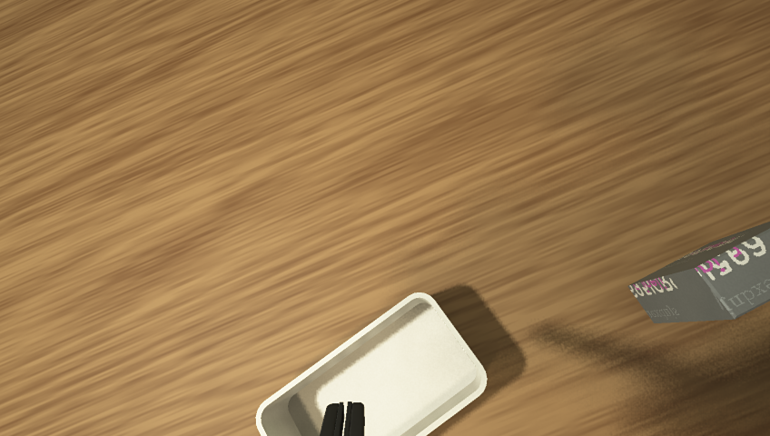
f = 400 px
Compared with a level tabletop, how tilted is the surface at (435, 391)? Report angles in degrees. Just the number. 0
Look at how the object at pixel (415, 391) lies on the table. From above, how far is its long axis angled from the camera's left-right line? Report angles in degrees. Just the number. 35
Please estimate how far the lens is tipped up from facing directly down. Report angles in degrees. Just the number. 18
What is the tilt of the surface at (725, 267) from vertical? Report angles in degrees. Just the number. 90
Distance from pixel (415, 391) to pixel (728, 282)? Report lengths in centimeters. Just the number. 13.9
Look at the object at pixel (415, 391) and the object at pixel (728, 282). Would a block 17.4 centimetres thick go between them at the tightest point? No.
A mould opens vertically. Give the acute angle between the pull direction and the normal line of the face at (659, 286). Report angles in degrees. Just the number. 90
